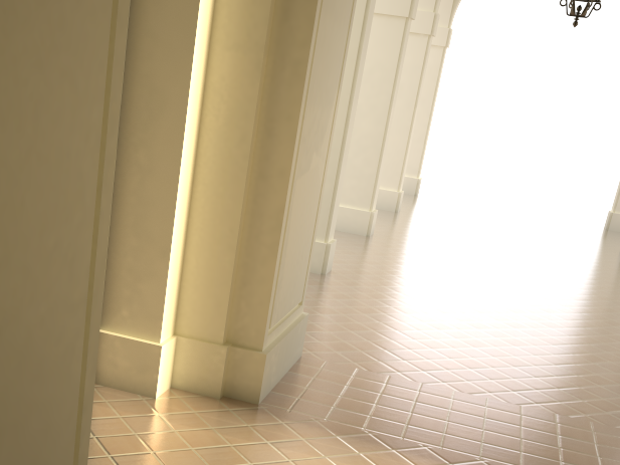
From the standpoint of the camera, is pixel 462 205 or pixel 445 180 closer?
pixel 462 205

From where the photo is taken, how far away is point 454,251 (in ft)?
51.1

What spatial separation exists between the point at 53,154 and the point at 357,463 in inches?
147

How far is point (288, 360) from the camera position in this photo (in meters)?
7.70

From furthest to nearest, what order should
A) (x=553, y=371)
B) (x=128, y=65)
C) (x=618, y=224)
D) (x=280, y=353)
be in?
(x=618, y=224) → (x=553, y=371) → (x=280, y=353) → (x=128, y=65)

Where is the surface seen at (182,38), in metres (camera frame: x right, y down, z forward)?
(-0.87, -1.30, 6.23)

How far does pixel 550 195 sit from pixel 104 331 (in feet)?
80.0

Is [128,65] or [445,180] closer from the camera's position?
[128,65]

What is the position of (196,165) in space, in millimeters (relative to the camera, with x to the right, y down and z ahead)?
(-842, -489, 6636)

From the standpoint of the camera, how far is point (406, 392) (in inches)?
305

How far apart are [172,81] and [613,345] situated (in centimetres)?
676

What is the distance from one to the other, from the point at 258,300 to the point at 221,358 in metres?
0.53

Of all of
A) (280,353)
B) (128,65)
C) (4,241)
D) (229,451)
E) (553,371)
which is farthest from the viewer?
(553,371)

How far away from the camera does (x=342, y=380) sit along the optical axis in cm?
777

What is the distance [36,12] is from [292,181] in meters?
4.02

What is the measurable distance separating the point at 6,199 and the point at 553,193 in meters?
28.7

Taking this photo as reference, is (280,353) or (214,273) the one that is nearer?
(214,273)

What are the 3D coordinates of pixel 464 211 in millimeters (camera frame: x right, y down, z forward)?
(3622, -444, 21473)

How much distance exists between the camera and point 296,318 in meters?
7.95

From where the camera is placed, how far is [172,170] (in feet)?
20.9

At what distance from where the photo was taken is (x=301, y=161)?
22.6 feet

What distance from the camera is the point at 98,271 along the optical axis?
3.56 meters

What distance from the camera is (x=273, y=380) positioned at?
284 inches
